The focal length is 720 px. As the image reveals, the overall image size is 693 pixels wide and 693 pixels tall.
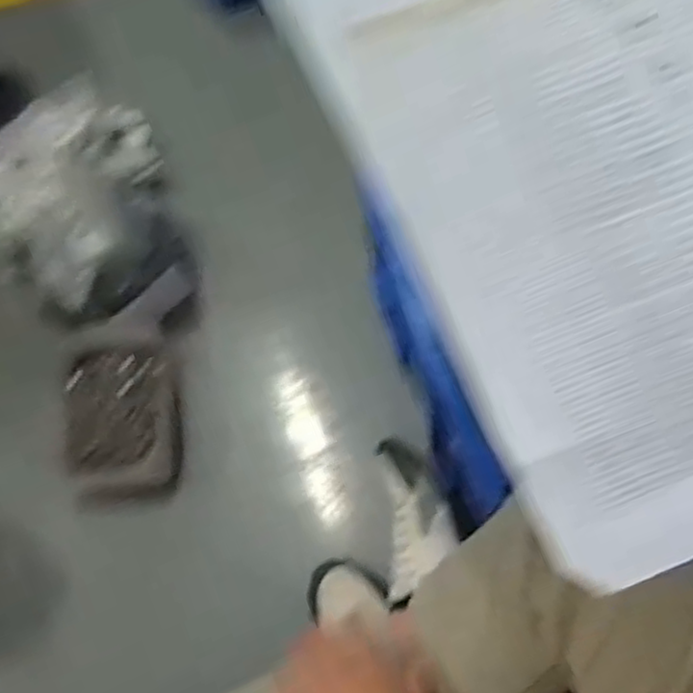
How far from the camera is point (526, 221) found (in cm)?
29.6

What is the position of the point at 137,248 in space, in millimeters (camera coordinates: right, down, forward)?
(-245, -110, 895)

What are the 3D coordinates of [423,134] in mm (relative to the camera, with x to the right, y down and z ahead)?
(34, -87, 314)

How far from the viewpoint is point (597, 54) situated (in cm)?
32.8

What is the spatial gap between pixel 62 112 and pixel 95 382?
40.1cm

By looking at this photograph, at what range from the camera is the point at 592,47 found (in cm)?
32.8

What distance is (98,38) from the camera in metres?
1.18

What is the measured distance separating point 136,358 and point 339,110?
65.2 centimetres

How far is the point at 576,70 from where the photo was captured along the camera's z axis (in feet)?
1.07

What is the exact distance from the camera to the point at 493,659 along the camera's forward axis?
514 millimetres

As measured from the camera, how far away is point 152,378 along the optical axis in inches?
35.05

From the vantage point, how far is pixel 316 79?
322mm

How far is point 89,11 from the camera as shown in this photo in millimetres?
1169

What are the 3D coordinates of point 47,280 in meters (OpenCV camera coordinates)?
(-0.355, -0.072, 0.908)
